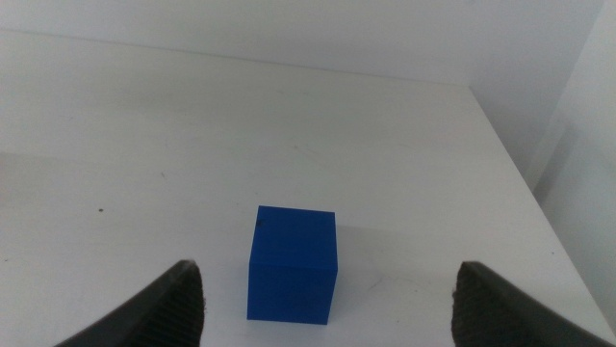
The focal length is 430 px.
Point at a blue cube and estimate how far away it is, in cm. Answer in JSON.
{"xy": [292, 262], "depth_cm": 24.0}
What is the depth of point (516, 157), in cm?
69.4
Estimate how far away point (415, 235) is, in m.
0.349
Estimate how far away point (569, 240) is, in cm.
60.2
